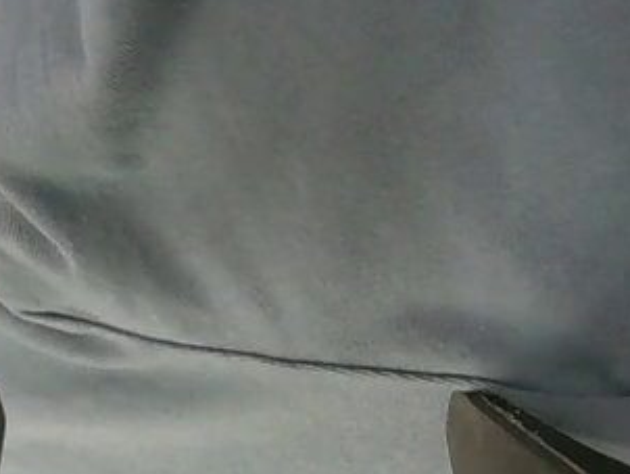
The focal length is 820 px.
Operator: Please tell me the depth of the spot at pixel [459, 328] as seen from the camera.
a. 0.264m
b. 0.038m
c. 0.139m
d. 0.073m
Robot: c.
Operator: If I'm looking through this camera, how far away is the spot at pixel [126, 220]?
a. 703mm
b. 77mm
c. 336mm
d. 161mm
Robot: d.
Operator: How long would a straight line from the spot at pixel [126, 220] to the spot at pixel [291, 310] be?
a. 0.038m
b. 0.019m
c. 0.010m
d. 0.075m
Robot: a.
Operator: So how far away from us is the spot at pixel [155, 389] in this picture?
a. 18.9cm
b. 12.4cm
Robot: a.
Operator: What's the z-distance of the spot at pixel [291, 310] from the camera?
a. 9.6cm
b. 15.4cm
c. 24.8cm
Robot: b.
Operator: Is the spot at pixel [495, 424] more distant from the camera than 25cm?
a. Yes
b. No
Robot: b.
